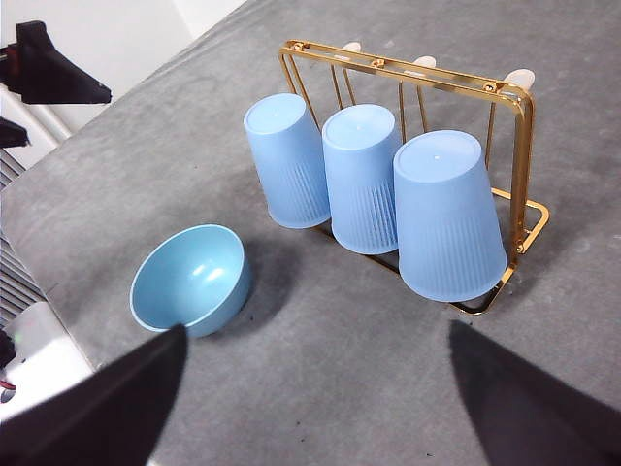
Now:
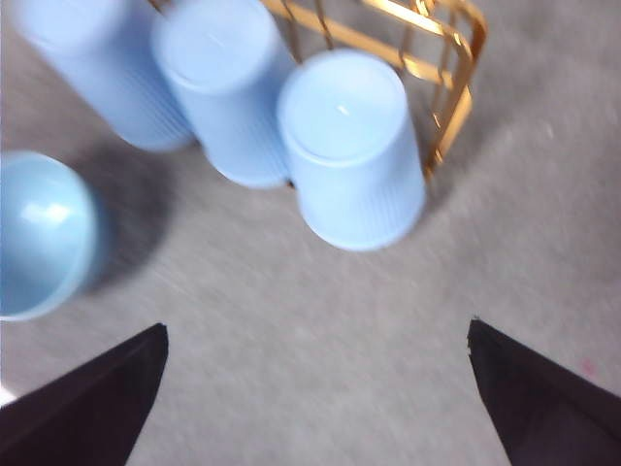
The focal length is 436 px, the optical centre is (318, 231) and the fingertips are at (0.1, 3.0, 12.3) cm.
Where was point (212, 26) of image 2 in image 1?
[356, 120]
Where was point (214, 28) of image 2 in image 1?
[358, 122]
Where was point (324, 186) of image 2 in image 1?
[420, 208]
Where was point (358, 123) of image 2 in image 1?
[446, 163]
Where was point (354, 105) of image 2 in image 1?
[445, 153]
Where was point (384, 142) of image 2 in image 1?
[465, 170]
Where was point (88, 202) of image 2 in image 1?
[242, 262]
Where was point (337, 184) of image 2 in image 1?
[430, 205]
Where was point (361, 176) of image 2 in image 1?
[448, 196]
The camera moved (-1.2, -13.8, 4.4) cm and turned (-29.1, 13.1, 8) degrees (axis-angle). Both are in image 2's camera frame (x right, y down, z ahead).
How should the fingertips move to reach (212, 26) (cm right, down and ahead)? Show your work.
Same point in image 1: (356, 120)
Lens distortion: small
Corrected for the turn = (356, 120) rotated by (29.1, -13.1, -8) degrees = (208, -183)
Shift in y = -183 - 26 = -209 px
Pixels from centre = -183 - 231 = -414 px
Depth = (focal length × move down - pixels from centre × move ahead) / shift = (436 × (-13.8) - (-414) × 4.4) / (-209) = (-6016.8 - (-1821.6)) / (-209) = -4195.2 / (-209) = 20.1 cm
Right of the camera = (x - centre x) × depth / focal length = (212 - 318) × 20.1 / 436 = -4.9 cm
Down from the camera = (y - centre y) × depth / focal length = (26 - 231) × 20.1 / 436 = -9.5 cm
From the fingertips = (right, down, depth) - fingertips = (-4.9, -9.5, 20.1) - (0.1, 3.0, 12.3) = (-5.0, -12.5, 7.8) cm
Between the fingers? no
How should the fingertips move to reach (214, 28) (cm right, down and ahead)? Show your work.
Same point in image 1: (358, 122)
Lens distortion: small
Corrected for the turn = (358, 122) rotated by (29.1, -13.1, -8) degrees = (212, -180)
Shift in y = -180 - 28 = -208 px
Pixels from centre = -180 - 231 = -411 px
Depth = (focal length × move down - pixels from centre × move ahead) / shift = (436 × (-13.8) - (-411) × 4.4) / (-208) = (-6016.8 - (-1808.4)) / (-208) = -4208.4 / (-208) = 20.2 cm
Right of the camera ≈ -4.7 cm
Down from the camera ≈ -9.3 cm
From the fingertips = (right, down, depth) - fingertips = (-4.7, -9.3, 20.2) - (0.1, 3.0, 12.3) = (-4.8, -12.3, 7.9) cm
Between the fingers? no
